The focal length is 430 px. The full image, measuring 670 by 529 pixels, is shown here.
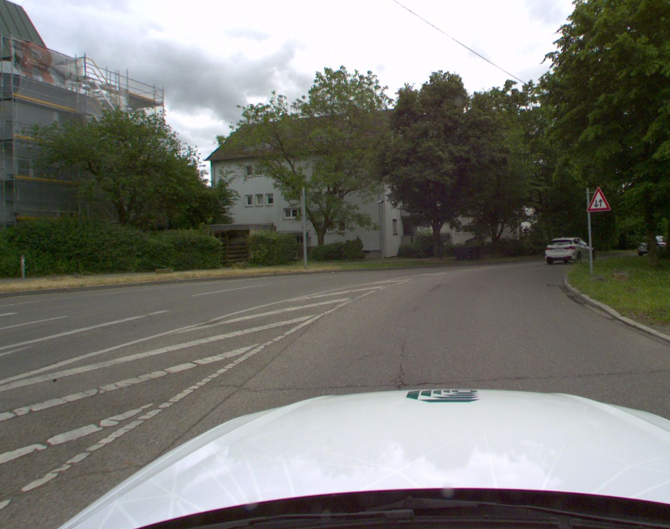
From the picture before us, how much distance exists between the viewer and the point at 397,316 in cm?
774

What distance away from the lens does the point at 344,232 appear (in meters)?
39.6

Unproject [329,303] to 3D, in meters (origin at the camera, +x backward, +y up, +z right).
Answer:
(-9.48, -0.79, -0.02)

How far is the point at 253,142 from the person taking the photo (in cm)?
3053

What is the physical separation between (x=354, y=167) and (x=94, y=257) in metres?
18.6

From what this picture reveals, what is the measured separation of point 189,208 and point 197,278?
15824 mm

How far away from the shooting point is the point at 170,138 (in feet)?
82.2

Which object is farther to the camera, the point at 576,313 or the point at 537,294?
the point at 537,294

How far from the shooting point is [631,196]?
445 inches

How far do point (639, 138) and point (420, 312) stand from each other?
31.0 ft

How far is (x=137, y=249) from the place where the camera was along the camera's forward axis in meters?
23.9

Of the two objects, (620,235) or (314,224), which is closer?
(314,224)

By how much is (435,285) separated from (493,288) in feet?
5.63

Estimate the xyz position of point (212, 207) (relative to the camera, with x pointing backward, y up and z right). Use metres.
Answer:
(-35.76, 4.42, -8.75)

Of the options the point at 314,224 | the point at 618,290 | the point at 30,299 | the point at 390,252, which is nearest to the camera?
the point at 618,290

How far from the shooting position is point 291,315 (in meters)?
8.22

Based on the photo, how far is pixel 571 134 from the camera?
44.9 feet

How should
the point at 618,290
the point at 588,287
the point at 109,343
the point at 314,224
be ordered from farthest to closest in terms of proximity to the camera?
1. the point at 314,224
2. the point at 588,287
3. the point at 618,290
4. the point at 109,343

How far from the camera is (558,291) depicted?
33.7ft

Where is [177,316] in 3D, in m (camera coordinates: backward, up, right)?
(-8.86, -0.89, -2.68)

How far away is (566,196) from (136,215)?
31.8m

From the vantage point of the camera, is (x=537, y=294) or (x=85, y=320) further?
(x=537, y=294)

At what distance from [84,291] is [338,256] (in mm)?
21873
